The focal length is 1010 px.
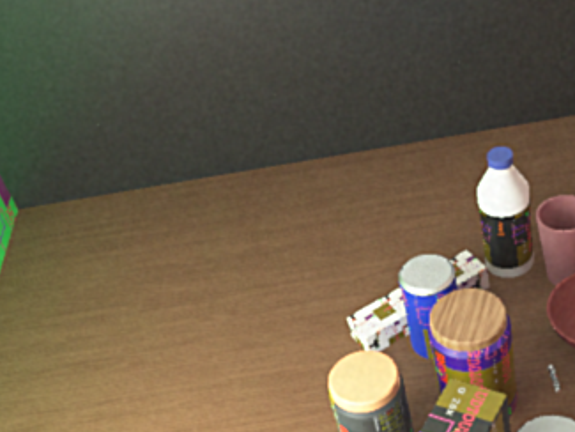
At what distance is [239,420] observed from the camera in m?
1.210

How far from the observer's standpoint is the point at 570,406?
3.662ft

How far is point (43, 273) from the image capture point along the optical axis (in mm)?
1506

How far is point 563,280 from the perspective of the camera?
3.950 feet

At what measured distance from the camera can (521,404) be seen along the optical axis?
1.134 m

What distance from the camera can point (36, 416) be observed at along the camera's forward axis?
129.0cm

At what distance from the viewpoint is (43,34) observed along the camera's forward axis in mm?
1442
